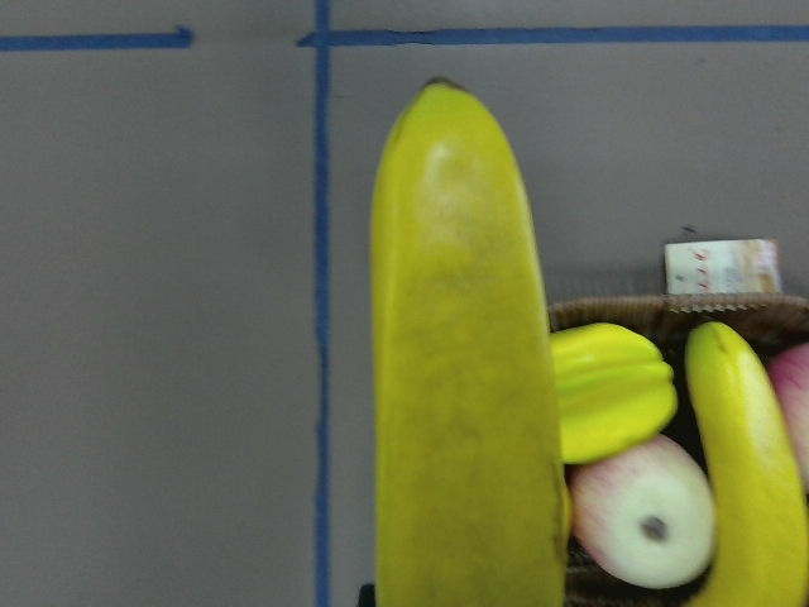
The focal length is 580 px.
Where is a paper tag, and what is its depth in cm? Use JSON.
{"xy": [714, 266], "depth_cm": 37.4}
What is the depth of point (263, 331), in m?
0.41
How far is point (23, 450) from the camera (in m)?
0.44
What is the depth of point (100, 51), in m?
0.43
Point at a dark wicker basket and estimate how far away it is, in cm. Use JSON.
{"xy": [774, 321], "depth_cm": 32.8}
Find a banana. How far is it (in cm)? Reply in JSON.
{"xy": [776, 543], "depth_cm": 28.1}
